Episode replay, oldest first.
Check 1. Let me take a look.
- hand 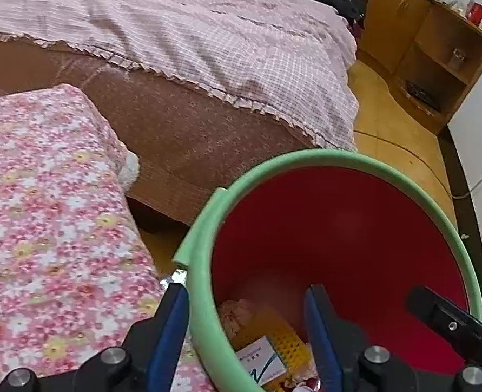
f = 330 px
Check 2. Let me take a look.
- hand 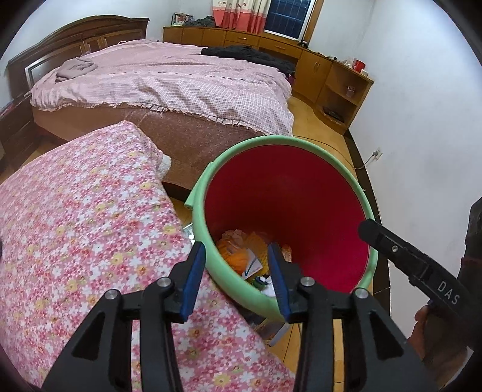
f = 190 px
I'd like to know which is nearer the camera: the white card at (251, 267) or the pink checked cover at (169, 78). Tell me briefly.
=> The white card.
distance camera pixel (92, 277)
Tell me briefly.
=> Depth: 118 millimetres.
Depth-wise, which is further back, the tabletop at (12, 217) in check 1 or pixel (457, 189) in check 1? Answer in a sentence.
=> The farther one is pixel (457, 189) in check 1.
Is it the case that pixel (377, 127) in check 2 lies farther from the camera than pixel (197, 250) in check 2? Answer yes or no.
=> yes
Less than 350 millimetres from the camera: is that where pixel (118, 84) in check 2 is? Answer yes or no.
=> no
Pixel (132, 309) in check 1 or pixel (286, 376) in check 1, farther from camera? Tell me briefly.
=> Pixel (286, 376) in check 1, I'd say.
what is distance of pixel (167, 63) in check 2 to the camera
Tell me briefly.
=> Around 805 millimetres.
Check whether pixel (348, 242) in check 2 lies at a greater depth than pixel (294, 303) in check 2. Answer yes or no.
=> yes
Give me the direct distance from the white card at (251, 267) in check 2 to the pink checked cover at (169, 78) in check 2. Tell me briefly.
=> Roughly 691 millimetres in a straight line.
